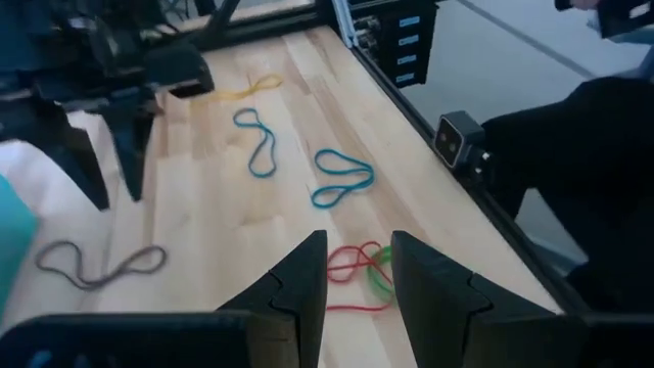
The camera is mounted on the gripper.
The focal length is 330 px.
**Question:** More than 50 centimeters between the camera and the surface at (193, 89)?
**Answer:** no

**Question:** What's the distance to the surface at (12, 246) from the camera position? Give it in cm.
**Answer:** 31.8 centimeters

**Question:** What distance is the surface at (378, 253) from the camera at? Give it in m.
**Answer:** 0.300 meters

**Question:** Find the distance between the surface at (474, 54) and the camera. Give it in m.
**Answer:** 2.078 meters

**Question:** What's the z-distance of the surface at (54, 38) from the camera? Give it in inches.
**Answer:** 7.4 inches

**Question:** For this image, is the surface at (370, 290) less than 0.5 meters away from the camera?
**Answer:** yes

